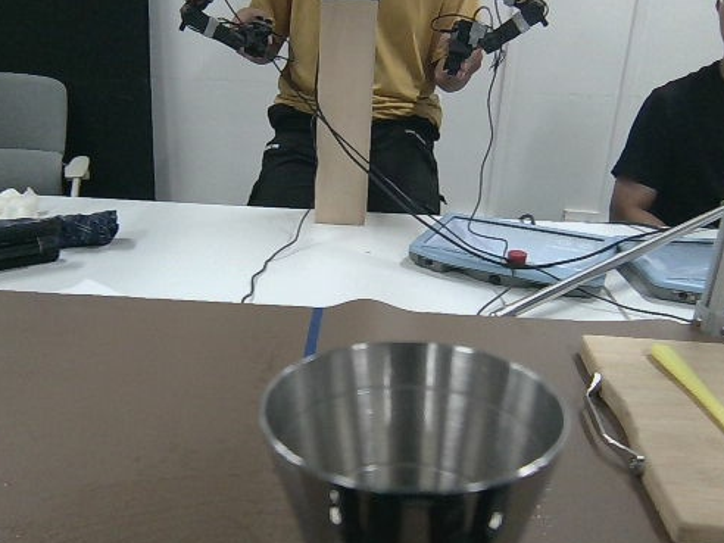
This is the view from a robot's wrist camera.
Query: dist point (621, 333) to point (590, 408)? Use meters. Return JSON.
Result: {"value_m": 0.157}
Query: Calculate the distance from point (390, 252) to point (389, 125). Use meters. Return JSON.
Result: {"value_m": 0.534}
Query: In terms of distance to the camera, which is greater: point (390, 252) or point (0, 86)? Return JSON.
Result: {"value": "point (0, 86)"}
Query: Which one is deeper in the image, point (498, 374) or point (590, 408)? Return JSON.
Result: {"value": "point (590, 408)"}
